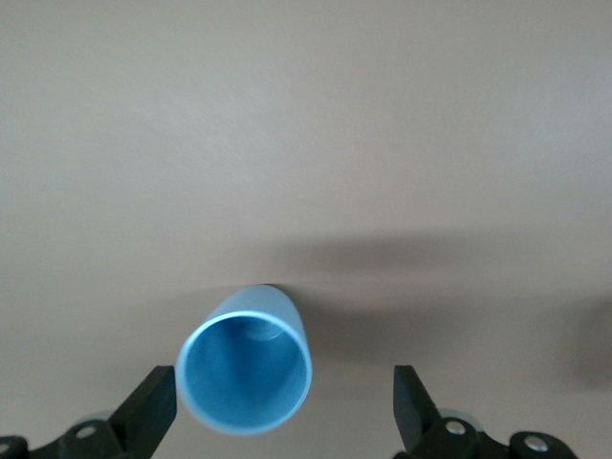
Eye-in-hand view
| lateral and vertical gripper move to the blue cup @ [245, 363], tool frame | 3.8 cm to the left / 4.5 cm down. |
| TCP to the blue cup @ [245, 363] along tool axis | 10.9 cm. |
